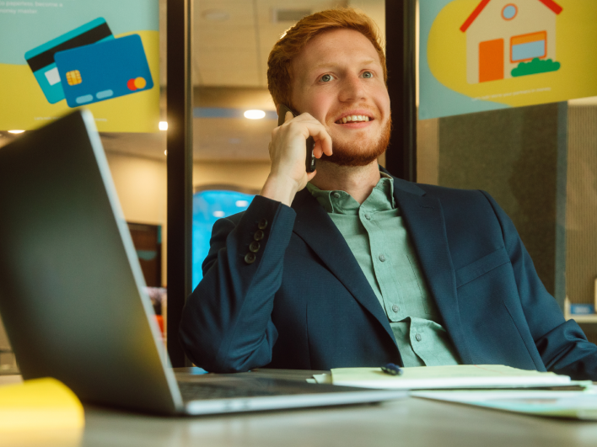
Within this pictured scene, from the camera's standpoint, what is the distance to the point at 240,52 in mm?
3034

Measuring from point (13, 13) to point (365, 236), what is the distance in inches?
80.0

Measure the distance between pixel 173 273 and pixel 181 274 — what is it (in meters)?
0.04

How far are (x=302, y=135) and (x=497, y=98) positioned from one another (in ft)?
4.23

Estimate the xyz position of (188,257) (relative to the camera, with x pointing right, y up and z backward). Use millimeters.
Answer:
(-481, -147, -2558)

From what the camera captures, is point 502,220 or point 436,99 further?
point 436,99

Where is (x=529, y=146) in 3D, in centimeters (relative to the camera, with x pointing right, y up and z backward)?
(95, 32, -240)

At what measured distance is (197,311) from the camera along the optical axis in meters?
1.15

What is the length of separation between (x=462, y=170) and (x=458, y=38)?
560 mm

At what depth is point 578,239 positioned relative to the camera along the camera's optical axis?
2291 millimetres

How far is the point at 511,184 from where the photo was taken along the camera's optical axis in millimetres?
2427

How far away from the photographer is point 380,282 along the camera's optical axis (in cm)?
139

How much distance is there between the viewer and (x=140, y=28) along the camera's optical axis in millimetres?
2588

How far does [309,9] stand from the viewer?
2.83 m

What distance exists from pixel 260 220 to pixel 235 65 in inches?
82.0

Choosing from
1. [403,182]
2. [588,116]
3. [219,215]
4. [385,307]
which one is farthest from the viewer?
[219,215]

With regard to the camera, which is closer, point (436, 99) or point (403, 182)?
point (403, 182)

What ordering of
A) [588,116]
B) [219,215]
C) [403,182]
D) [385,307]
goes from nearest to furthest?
[385,307]
[403,182]
[588,116]
[219,215]

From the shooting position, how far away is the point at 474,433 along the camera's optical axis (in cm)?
49

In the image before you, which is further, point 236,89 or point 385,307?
point 236,89

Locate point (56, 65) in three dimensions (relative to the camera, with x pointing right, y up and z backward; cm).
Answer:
(-106, 69, -256)

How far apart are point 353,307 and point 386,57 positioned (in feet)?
5.11

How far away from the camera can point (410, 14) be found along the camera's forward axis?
254cm
